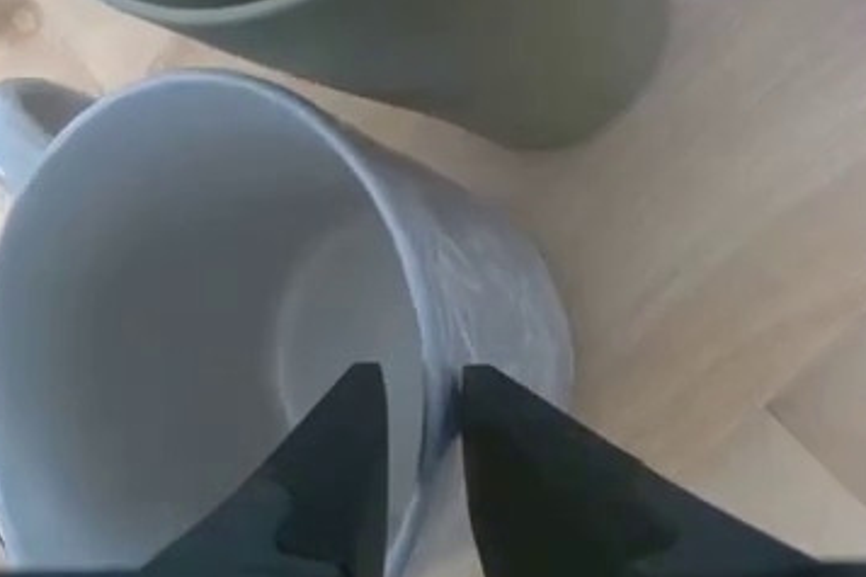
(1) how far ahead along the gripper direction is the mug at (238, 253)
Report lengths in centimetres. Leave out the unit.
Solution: 7.1
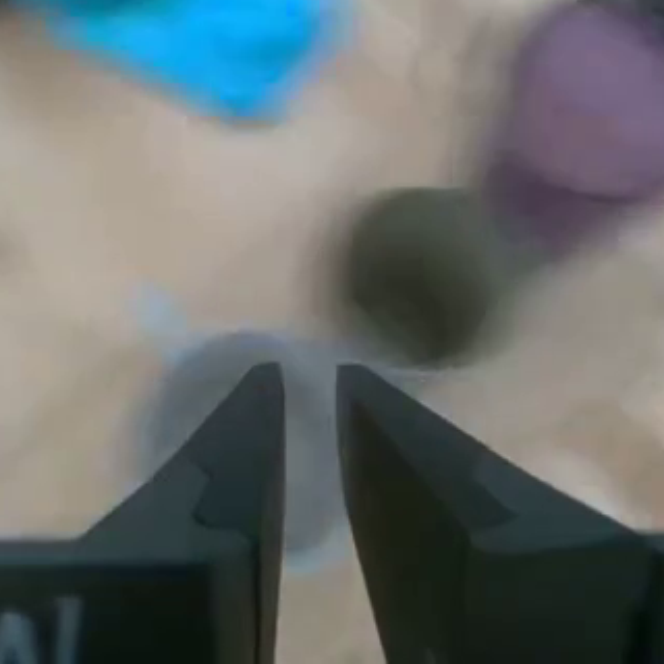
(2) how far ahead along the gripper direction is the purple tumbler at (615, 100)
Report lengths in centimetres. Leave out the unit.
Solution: 16.2
